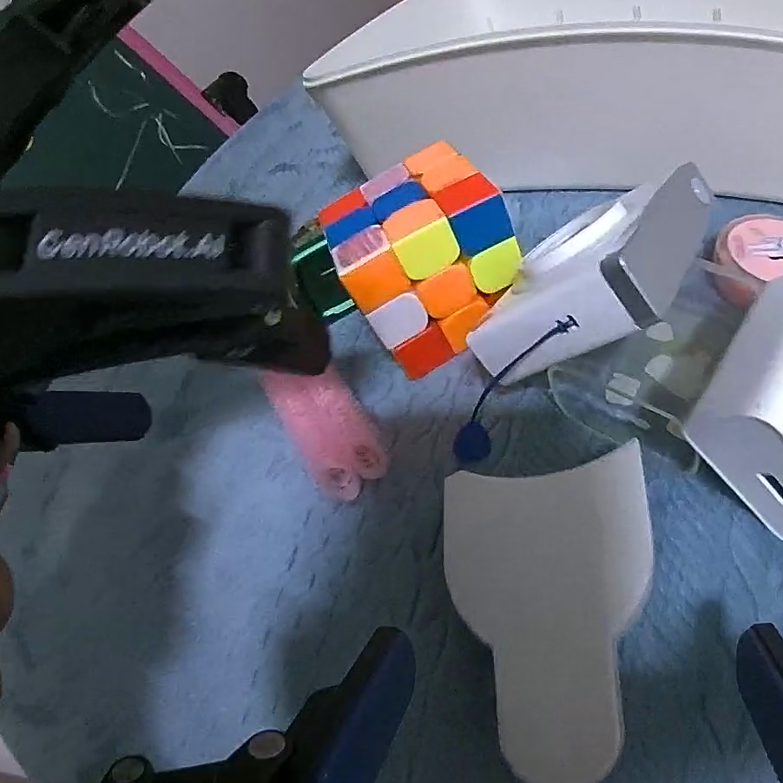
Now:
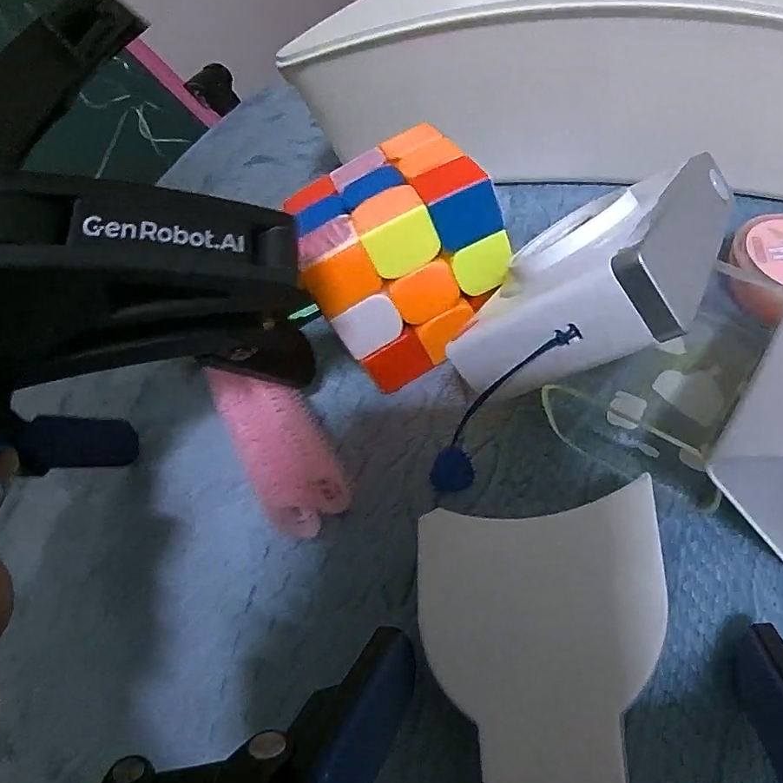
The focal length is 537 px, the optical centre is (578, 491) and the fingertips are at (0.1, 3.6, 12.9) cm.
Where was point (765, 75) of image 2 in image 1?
[746, 89]
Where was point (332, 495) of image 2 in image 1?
[370, 462]
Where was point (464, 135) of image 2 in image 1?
[477, 152]
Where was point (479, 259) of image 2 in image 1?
[493, 262]
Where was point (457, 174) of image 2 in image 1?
[473, 189]
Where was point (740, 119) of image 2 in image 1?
[725, 129]
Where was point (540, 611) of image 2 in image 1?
[547, 554]
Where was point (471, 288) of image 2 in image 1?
[487, 287]
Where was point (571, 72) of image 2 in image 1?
[571, 92]
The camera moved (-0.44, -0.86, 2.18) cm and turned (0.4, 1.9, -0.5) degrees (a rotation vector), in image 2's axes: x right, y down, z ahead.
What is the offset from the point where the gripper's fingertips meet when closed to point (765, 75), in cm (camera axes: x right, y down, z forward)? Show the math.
In image 1: (746, 89)
Lens distortion: too large to triangulate
Depth ≈ 12.7 cm
Right of the camera ≈ 6.1 cm
Down from the camera ≈ -13.5 cm
Offset = (right, down, depth) − fingertips = (6.1, -13.5, 12.7) − (0.1, 3.6, 12.9) = (6.0, -17.1, -0.2) cm
Is that point where the fingertips would close? no
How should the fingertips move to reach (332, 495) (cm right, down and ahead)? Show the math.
In image 1: (370, 462)
Lens distortion: significant, but it mostly cancels in the depth
With the camera's turn undone = (370, 462) rotated by (-0.4, -1.9, 0.5) degrees = (350, 463)
Shift in y = 463 − 495 = -32 px
Pixels from centre = 463 − 491 = -28 px
Depth = (focal length × move down − pixels from centre × move ahead) / shift = (537 × (-0.86) − (-28) × 2.18) / (-32) = (-461.82 − (-61.04)) / (-32) = -400.78 / (-32) = 12.5 cm
Right of the camera ≈ -6.2 cm
Down from the camera ≈ 0.1 cm
Offset = (right, down, depth) − fingertips = (-6.2, 0.1, 12.5) − (0.1, 3.6, 12.9) = (-6.3, -3.5, -0.4) cm
Is that point where the fingertips would close? no
